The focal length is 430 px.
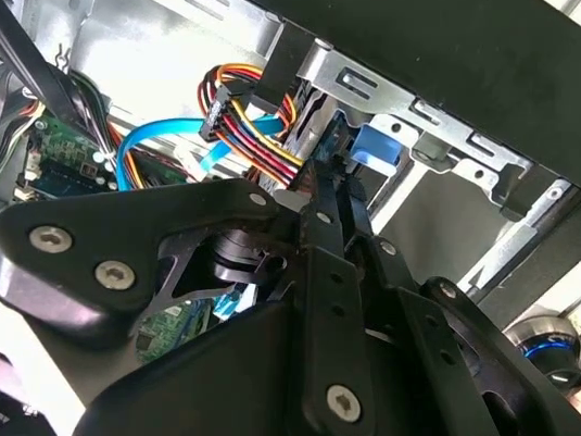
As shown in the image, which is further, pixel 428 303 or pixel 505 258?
pixel 505 258

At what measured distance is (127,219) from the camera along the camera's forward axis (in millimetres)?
83

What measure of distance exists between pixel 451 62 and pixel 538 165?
50mm

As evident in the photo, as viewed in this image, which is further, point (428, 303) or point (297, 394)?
point (428, 303)

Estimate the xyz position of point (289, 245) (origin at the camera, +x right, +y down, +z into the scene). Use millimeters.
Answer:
(0, 7, 112)

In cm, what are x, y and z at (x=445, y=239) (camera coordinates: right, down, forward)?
(8.2, 1.1, 22.5)

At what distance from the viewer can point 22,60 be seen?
16.8cm

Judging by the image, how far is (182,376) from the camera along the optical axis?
0.064 metres

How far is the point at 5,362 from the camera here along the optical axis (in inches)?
2.91

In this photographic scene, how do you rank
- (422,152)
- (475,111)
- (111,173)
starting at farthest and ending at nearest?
(111,173), (422,152), (475,111)

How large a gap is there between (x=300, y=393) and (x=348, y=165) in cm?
10.8

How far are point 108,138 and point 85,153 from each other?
0.084 meters

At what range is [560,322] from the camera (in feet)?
1.317

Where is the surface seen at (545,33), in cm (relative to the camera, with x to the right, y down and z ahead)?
(6.8, -4.9, 11.2)

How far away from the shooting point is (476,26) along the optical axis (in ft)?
0.365

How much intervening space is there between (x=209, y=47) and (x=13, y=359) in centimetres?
25.3

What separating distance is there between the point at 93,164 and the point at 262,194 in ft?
0.779

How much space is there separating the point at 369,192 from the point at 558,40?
0.250 feet

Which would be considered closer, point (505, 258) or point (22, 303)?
point (22, 303)

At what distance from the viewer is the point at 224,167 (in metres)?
0.299

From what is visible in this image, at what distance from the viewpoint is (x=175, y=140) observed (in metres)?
0.276

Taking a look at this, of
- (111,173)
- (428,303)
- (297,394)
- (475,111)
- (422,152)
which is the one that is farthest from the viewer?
(111,173)

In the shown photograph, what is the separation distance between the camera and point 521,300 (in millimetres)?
162
